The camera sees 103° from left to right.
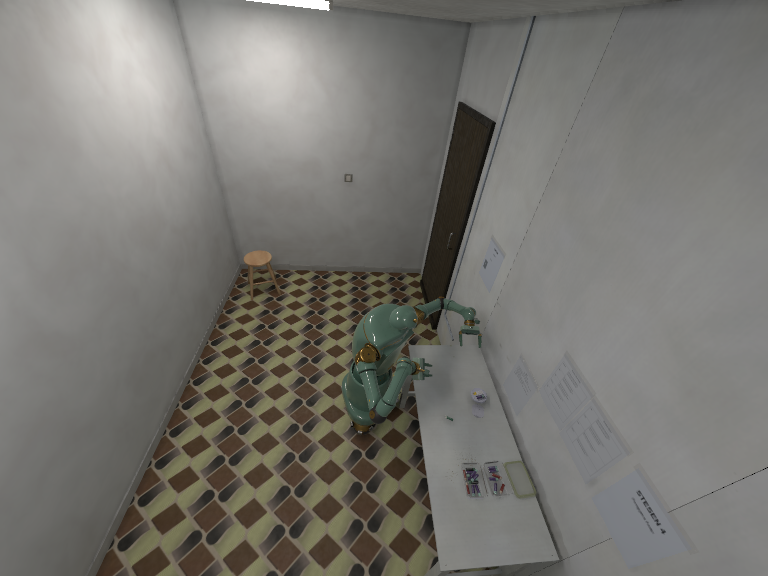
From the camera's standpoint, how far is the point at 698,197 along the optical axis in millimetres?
861

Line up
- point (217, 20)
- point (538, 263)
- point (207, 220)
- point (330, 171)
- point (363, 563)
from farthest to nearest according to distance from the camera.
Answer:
1. point (330, 171)
2. point (207, 220)
3. point (217, 20)
4. point (363, 563)
5. point (538, 263)

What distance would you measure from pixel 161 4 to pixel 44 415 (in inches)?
107.78

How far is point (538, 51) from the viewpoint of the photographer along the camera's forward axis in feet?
5.303

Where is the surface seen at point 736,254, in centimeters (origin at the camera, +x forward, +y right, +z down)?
(77.5, 89.7, -8.5)

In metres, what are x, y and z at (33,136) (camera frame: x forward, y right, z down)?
(1.323, -1.523, -0.658)

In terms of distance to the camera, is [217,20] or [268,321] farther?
[268,321]

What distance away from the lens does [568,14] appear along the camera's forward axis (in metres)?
1.396

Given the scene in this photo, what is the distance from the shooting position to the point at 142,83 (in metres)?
2.004

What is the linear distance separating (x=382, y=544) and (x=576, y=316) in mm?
1797

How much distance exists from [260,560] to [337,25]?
382.8cm

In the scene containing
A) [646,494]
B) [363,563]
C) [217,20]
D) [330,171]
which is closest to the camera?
[646,494]

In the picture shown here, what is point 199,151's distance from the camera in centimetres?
277.5

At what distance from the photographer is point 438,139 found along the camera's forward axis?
310.4 centimetres

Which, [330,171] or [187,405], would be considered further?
[330,171]

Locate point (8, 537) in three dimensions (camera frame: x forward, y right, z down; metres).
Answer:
(1.253, -1.546, 1.027)

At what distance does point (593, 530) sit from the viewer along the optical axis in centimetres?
120.2

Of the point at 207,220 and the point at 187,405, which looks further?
the point at 207,220

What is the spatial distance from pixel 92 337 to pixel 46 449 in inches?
21.11

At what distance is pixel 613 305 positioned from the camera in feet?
3.710

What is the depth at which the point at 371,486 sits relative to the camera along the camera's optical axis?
213.9 cm

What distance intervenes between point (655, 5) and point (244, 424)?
3.141 meters

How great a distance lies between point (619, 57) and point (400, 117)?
2116 mm
